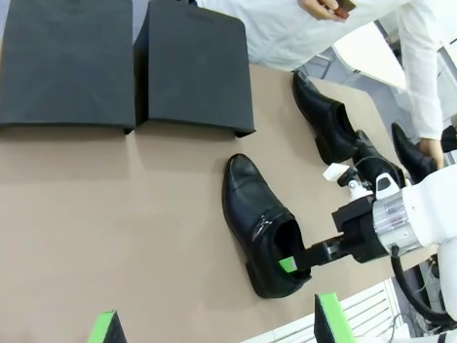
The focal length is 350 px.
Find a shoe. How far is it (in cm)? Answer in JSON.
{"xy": [264, 226], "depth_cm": 56.6}
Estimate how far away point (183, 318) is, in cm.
52.6
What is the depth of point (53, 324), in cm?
42.8
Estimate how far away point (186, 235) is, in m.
0.579
